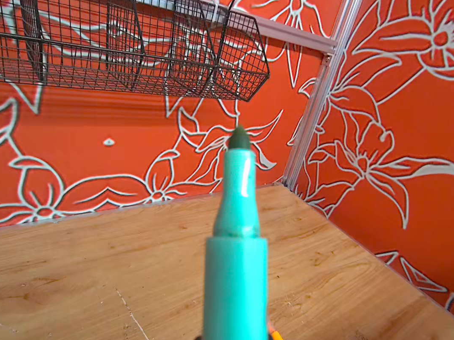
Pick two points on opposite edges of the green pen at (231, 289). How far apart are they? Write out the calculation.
Real size ~ 1.3 cm
Edge pixels: (205, 289), (266, 289)
Size in the image = 266 - 205 = 61 px
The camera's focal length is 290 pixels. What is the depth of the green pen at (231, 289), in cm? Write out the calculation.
Depth = focal length * real size / size in the image = 290 * 1.3 / 61 = 6.2 cm
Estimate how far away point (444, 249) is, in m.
0.647
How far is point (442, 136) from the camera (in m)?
0.627
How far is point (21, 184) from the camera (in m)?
0.512
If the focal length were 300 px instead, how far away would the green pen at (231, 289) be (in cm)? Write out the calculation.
Depth = focal length * real size / size in the image = 300 * 1.3 / 61 = 6.4 cm
